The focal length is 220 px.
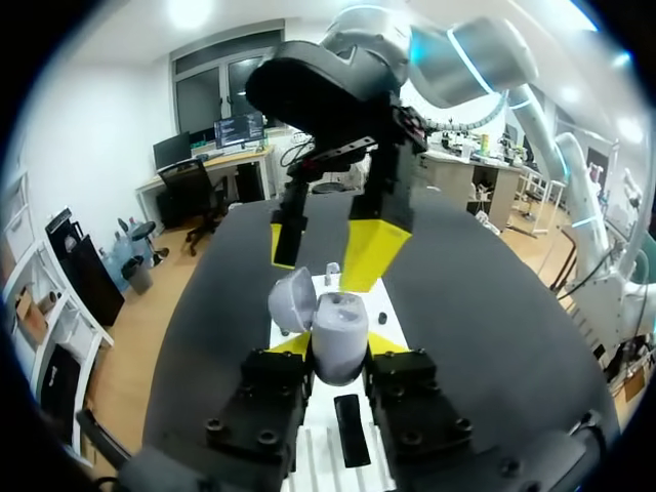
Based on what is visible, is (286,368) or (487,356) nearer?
(286,368)

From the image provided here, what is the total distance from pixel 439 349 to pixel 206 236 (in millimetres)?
2337

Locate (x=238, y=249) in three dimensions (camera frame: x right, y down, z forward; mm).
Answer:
(-205, -2, 413)

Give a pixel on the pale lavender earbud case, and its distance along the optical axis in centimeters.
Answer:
(339, 331), 7.6 centimeters

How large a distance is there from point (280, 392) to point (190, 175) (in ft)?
6.018

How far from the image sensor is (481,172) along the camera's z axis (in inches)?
59.32

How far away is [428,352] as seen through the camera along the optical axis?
0.217 meters

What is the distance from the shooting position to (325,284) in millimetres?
313

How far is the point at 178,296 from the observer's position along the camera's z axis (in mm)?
1270

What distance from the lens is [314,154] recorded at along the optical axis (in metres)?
0.168

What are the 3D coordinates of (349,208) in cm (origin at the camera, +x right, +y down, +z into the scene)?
(2.9, -10.8, 54.5)

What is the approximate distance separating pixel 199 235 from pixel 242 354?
7.081 ft

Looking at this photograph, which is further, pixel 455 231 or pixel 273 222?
pixel 455 231

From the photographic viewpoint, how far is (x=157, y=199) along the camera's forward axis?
2.007m

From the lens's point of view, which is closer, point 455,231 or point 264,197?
point 455,231

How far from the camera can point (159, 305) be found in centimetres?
117.7

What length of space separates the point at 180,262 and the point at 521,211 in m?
4.113

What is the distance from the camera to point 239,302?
294mm
